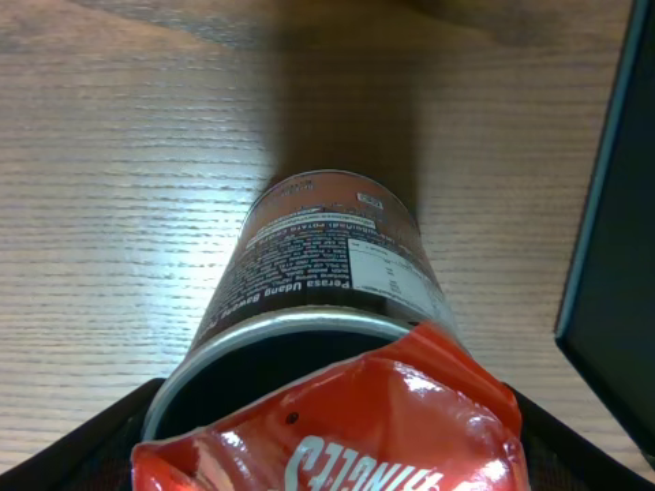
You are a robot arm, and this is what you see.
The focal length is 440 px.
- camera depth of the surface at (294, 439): 3 in
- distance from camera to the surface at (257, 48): 6 in
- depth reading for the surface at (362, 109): 6 in
